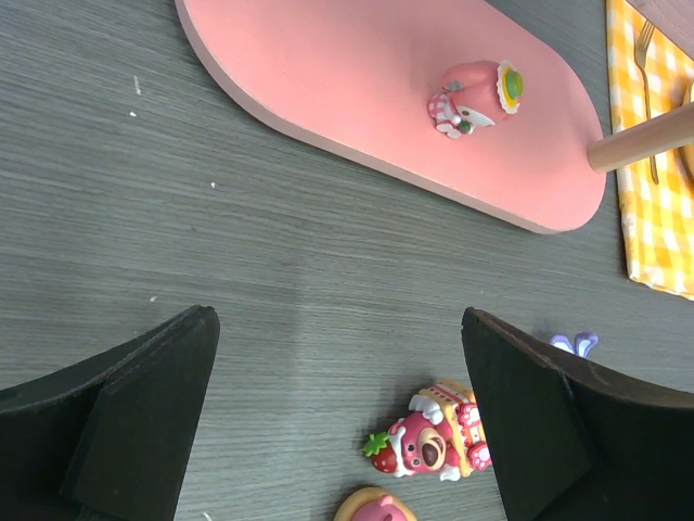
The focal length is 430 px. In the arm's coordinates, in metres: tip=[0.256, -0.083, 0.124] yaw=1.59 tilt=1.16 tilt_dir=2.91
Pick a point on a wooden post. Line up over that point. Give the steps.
Wooden post: at (668, 130)
Going straight down, the gripper lands at: (246, 331)
Gap right in the picture ≈ 0.306 m
Gap up in the picture ≈ 0.160 m
Picture right, in the arm's axes = (cos(yaw), sin(yaw)) = (cos(1.59), sin(1.59)) = (-0.019, 1.000)
Picture up, in the arm's axes = (-sin(yaw), cos(yaw)) = (-1.000, -0.019)
Move = gap right · picture right + gap up · picture up = 0.306 · (-0.019, 1.000) + 0.160 · (-1.000, -0.019) = (-0.166, 0.303) m
Target = tip + move = (0.256, -0.083) + (-0.166, 0.303) = (0.090, 0.220) m
Distance to move = √((-0.166)² + 0.303²) = 0.345 m
Lined up before moving (within 0.02 m)? 0.345 ≥ 0.02, so no
